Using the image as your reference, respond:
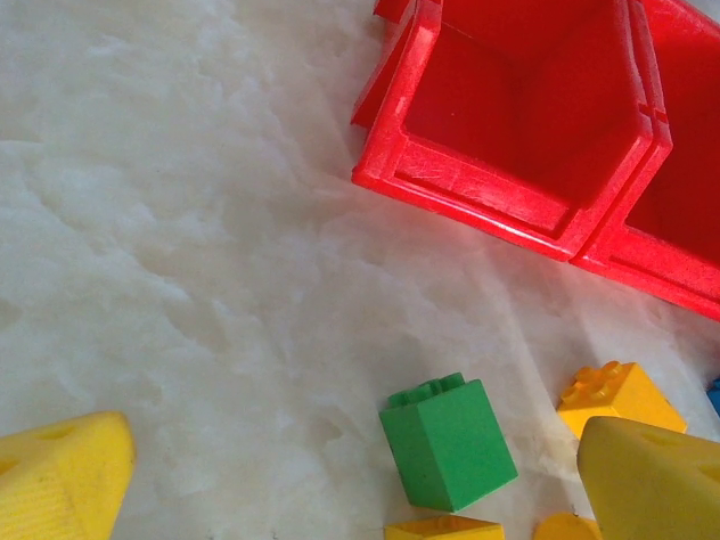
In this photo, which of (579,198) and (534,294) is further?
(534,294)

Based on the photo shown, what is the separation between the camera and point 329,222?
0.692 feet

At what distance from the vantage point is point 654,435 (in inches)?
3.20

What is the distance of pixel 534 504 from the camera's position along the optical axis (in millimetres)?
200

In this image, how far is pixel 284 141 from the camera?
8.57 inches

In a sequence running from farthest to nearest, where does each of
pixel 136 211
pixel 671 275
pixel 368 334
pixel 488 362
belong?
1. pixel 671 275
2. pixel 488 362
3. pixel 368 334
4. pixel 136 211

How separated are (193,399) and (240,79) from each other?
0.154 meters

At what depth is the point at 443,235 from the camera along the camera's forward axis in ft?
0.775

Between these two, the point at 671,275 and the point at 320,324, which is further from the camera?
the point at 671,275

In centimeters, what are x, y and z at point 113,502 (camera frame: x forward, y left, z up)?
(8.6, 4.9, -4.6)

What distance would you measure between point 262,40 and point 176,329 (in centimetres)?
16.1

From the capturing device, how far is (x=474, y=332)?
221mm

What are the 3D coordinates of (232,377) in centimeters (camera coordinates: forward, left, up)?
(16.8, 4.8, -4.1)

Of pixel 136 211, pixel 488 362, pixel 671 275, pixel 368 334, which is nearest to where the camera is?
pixel 136 211

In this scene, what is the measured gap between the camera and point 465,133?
0.267 meters

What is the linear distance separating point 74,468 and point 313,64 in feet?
0.739

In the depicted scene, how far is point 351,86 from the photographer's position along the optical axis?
0.819 feet

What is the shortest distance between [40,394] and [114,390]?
0.022 metres

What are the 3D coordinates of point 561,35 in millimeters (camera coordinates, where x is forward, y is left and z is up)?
(279, -125, 145)

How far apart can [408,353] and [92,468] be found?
0.141 m

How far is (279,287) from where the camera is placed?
0.189 meters

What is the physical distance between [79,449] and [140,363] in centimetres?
8.7

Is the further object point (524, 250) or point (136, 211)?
point (524, 250)
